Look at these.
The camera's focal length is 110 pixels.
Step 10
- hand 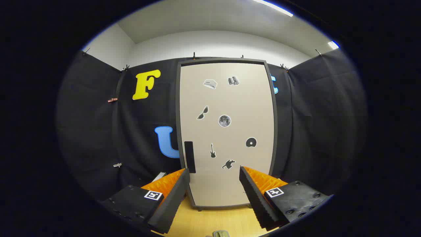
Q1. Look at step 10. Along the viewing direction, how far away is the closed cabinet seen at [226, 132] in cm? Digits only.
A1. 37.4

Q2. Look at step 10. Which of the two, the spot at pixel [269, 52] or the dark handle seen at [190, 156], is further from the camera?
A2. spot at pixel [269, 52]

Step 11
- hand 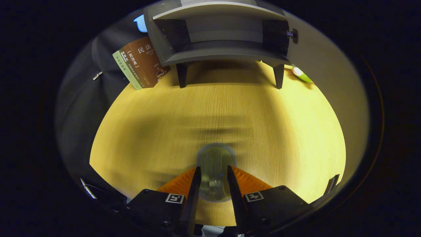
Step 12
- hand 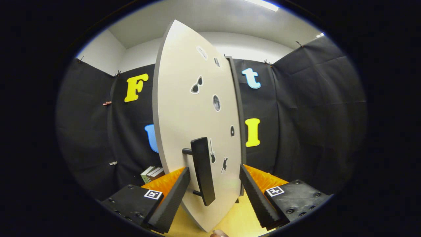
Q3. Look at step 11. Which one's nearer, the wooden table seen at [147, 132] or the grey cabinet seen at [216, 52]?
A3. grey cabinet

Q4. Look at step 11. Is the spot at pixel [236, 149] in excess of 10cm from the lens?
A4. Yes.

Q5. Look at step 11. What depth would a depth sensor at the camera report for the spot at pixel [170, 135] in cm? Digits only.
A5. 23.4

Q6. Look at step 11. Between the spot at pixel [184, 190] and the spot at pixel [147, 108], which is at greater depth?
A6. spot at pixel [147, 108]

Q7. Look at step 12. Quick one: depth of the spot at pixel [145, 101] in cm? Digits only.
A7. 89.0

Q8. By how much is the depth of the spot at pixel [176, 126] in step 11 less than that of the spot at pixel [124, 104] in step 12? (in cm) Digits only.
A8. 61.4

